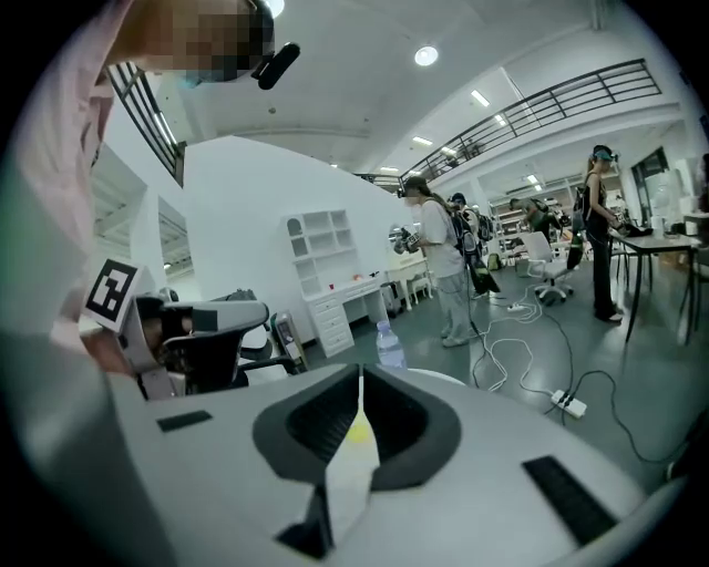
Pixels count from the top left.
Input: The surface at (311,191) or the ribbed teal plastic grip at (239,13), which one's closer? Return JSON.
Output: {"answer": null}
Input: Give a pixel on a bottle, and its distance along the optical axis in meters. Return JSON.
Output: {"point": [389, 346], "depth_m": 0.4}
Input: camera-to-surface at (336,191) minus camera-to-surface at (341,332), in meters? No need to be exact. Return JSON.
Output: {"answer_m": 0.6}
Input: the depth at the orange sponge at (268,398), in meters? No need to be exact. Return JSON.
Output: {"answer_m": null}
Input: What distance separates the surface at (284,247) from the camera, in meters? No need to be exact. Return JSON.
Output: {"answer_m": 2.2}
